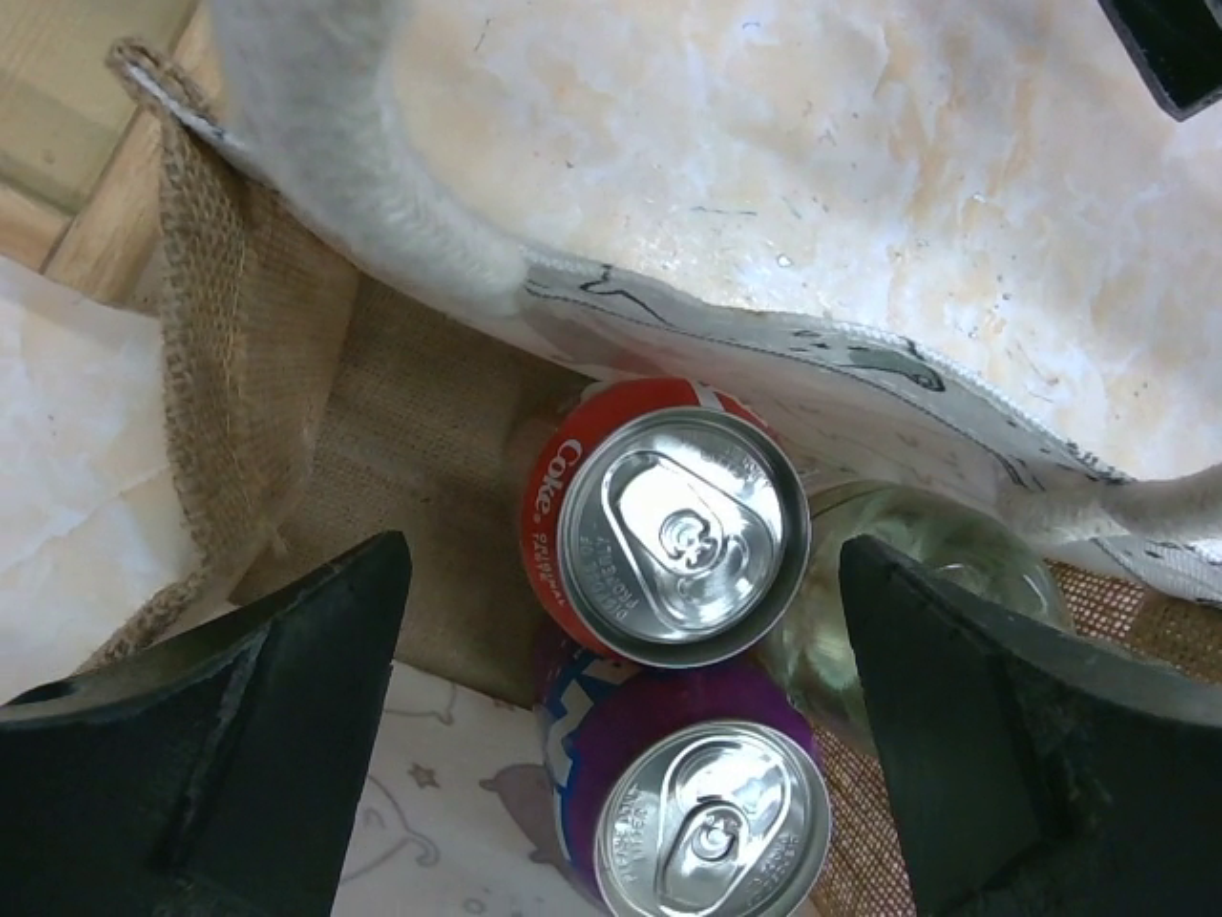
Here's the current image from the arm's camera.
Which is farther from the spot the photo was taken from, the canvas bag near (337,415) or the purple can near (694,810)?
The canvas bag.
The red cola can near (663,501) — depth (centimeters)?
About 15.1 cm.
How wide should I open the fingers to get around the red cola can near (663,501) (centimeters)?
About 6.1 cm.
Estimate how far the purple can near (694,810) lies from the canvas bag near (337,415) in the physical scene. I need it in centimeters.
About 16.4 cm.
